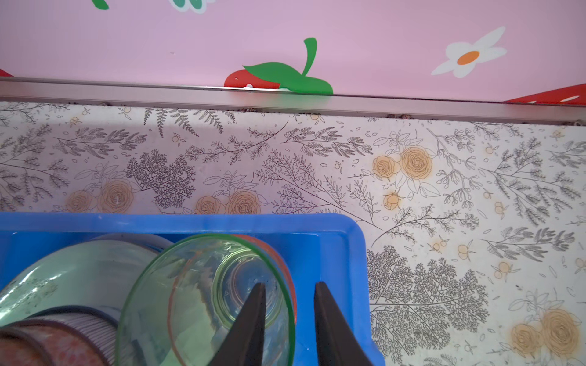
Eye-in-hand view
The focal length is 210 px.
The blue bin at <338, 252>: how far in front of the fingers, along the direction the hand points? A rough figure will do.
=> 2 inches
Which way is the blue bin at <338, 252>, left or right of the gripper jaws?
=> right
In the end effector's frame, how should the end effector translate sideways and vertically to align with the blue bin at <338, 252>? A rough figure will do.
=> 1 inch to the right and 1 inch down
